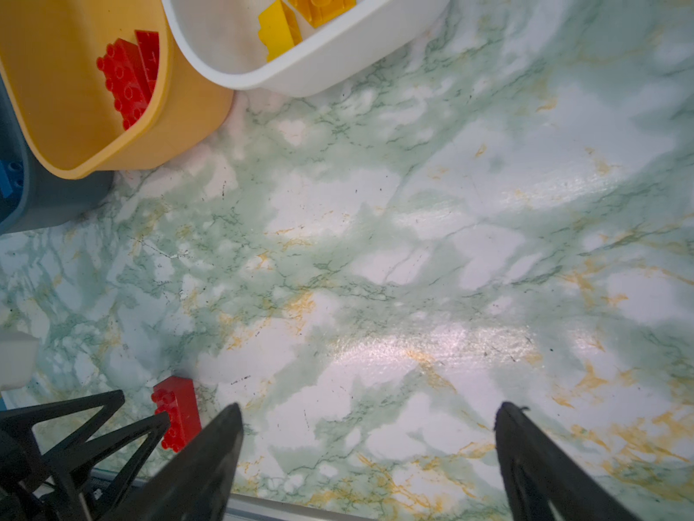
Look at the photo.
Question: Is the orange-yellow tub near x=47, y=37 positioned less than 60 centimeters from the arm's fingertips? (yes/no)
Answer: yes

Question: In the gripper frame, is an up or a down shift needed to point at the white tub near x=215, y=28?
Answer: up

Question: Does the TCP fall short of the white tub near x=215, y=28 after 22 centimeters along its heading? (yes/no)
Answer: no

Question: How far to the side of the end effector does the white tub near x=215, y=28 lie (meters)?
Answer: left by 0.088 meters

